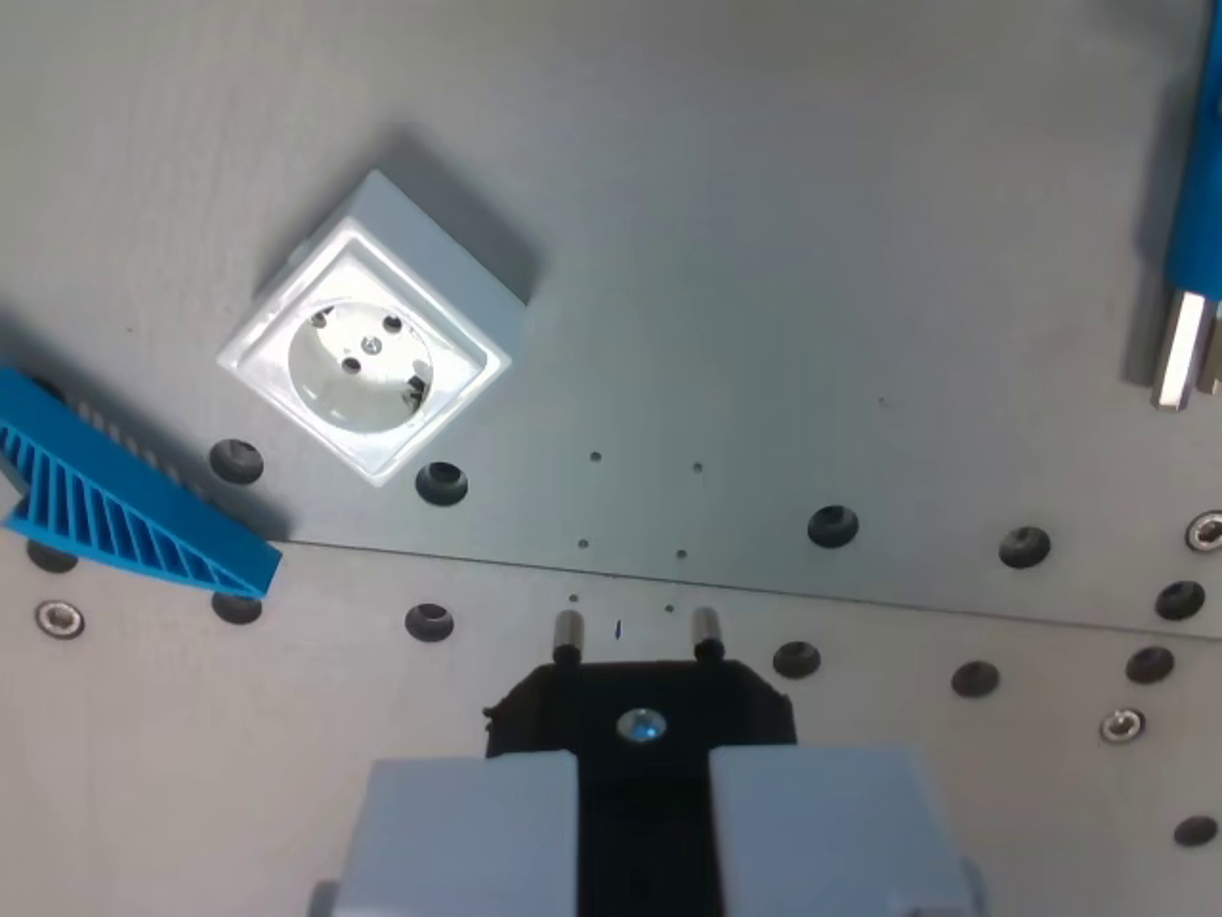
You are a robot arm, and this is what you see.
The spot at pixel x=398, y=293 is 5 centimetres above the table.
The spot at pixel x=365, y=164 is 0 centimetres above the table.
